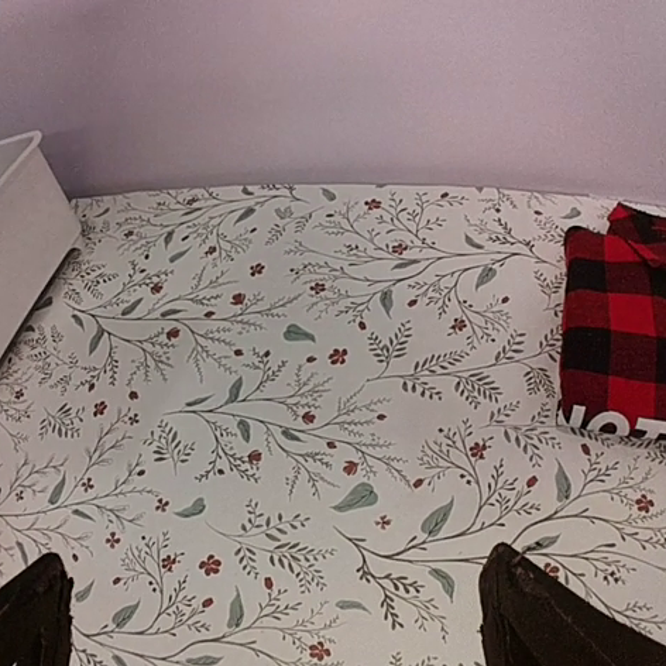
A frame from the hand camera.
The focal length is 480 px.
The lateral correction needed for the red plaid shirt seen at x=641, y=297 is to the right.
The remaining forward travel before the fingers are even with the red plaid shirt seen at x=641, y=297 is 21.8 centimetres.
